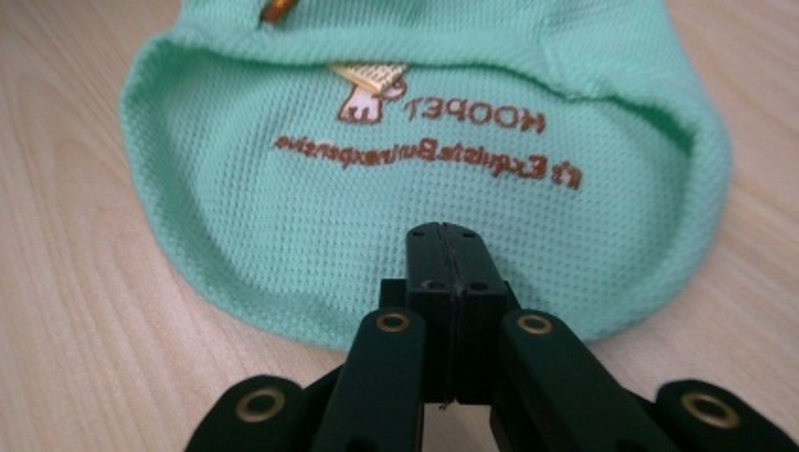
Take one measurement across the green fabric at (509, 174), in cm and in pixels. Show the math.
True span: about 15.2 cm
Edge pixels: (132, 174), (726, 174)
Span in the image = 726 - 132 = 594 px
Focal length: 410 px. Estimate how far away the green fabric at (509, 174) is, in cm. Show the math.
Depth = focal length * true span / span in the image = 410 * 15.2 / 594 = 10.5 cm
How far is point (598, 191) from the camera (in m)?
0.101
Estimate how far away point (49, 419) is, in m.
0.115
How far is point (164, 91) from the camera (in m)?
0.127
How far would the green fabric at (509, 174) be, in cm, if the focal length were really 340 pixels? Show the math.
Depth = focal length * true span / span in the image = 340 * 15.2 / 594 = 8.7 cm
